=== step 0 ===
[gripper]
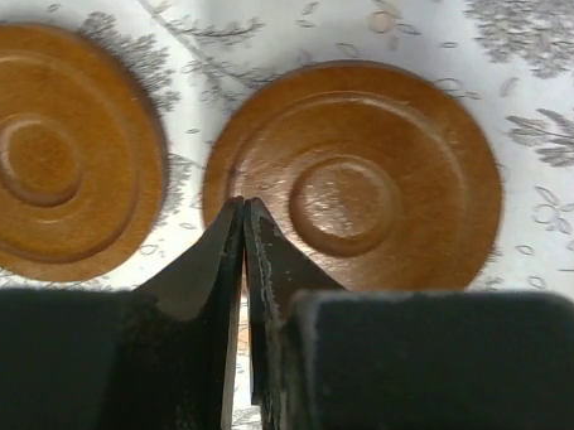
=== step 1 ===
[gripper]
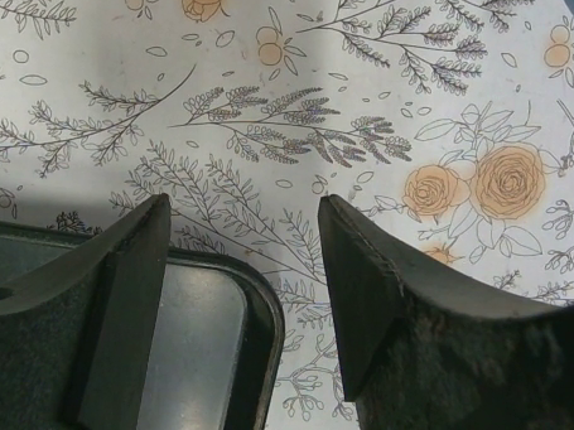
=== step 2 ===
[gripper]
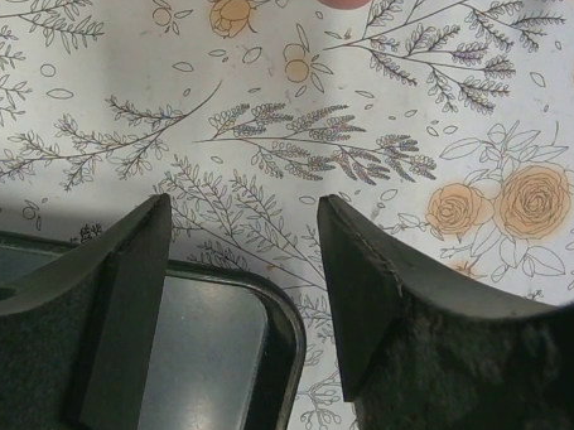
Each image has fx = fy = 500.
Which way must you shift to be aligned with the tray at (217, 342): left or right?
left
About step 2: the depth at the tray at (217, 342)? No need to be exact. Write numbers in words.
twenty-five centimetres
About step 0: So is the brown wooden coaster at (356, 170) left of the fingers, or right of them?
right
